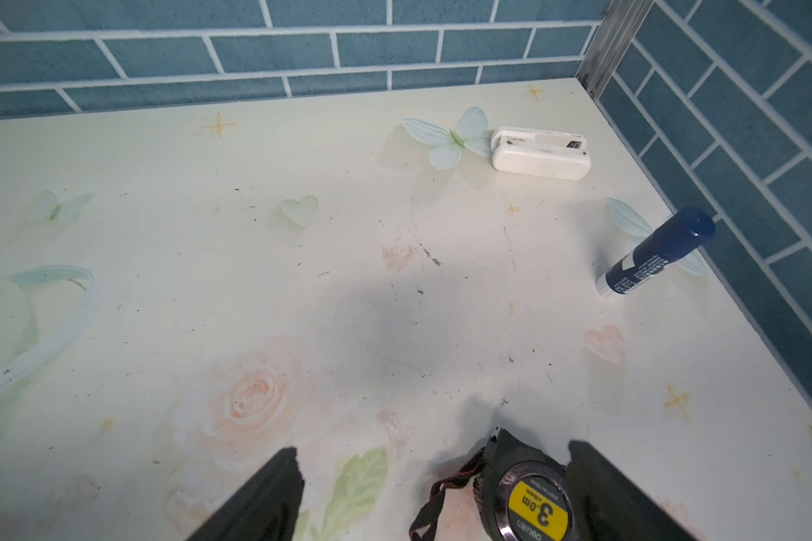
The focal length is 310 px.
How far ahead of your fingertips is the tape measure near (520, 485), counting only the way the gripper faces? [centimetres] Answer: 4.9 cm
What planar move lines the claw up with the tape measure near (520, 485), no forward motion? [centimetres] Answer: right: 5.4 cm, down: 9.1 cm
